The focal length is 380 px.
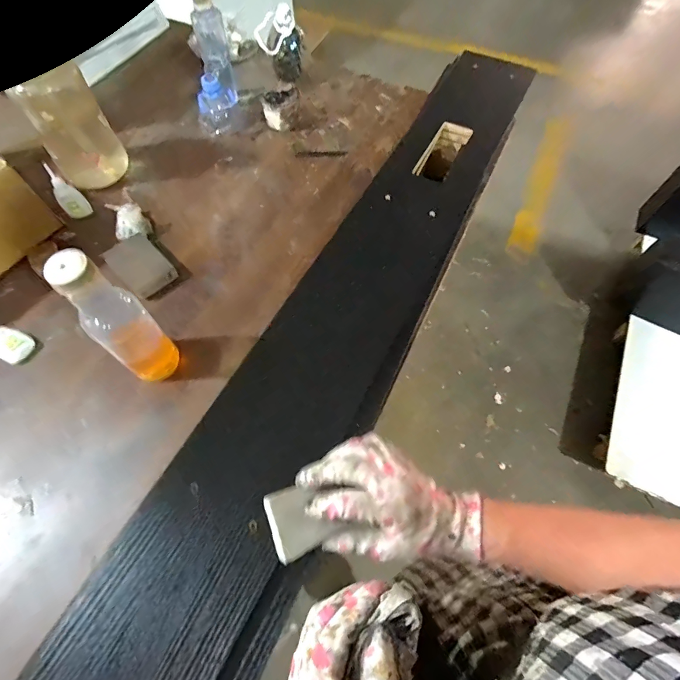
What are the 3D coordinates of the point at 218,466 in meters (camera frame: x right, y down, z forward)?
(-0.125, 0.130, 0.384)

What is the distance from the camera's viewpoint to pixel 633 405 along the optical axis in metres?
1.40

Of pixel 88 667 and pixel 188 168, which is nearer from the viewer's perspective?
pixel 88 667

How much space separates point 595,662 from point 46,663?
38.8 cm

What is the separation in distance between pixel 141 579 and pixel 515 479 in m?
1.18

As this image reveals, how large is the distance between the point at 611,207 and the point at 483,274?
63.5cm

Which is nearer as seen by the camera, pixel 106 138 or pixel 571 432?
pixel 106 138

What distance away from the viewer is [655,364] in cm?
133.3

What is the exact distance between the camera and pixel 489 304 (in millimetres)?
1520

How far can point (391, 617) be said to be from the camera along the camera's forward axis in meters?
0.24

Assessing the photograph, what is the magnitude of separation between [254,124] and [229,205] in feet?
0.69

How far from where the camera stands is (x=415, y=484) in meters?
0.32

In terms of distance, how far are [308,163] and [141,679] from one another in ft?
2.41

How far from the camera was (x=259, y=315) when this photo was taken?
56.1 centimetres

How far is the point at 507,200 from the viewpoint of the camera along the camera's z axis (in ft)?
5.31

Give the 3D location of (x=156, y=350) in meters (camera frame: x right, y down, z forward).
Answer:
(-0.235, 0.014, 0.480)

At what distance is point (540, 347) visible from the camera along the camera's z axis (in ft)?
4.76

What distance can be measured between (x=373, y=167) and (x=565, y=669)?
0.70m

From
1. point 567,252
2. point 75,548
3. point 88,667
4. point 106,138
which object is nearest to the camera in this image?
point 88,667

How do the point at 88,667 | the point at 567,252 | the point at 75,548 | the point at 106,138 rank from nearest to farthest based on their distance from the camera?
the point at 88,667 < the point at 75,548 < the point at 106,138 < the point at 567,252

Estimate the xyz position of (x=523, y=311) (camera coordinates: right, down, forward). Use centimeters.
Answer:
(71.7, -10.9, 151.7)

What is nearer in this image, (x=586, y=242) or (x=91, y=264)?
(x=91, y=264)

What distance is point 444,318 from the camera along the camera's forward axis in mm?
1477
